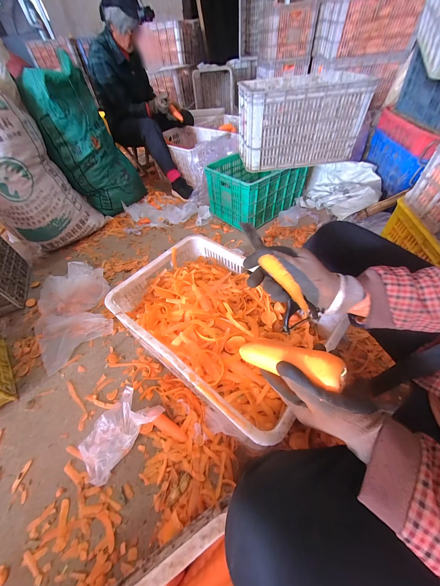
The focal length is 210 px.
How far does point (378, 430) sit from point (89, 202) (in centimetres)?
154.4

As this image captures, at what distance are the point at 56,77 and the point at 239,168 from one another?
905 millimetres

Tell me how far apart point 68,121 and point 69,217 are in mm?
435

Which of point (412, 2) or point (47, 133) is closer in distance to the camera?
point (47, 133)

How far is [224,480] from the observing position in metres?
0.509

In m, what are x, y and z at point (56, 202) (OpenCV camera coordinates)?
(-0.797, -0.443, 1.025)

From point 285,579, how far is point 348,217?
1197 millimetres

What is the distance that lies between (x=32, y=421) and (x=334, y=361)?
844 millimetres

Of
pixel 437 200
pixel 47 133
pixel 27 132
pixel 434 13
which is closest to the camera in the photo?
pixel 437 200

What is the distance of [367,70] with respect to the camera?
1.295m

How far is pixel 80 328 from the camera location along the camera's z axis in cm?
80.4

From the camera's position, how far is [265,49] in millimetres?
1510

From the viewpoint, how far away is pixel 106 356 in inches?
29.58

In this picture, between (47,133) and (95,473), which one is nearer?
(95,473)

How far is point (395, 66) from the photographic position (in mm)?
1273

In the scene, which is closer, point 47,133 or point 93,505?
point 93,505

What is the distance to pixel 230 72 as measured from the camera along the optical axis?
6.003 ft

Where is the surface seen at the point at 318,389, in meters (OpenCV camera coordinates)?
(0.119, 0.117, 0.254)

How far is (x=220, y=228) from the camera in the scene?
1176 mm

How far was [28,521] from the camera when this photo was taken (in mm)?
493

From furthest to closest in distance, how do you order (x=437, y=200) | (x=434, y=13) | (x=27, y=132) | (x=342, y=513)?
1. (x=27, y=132)
2. (x=434, y=13)
3. (x=437, y=200)
4. (x=342, y=513)

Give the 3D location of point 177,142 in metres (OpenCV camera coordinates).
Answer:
(-0.324, -1.157, 1.617)

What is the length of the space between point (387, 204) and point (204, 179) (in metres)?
0.984
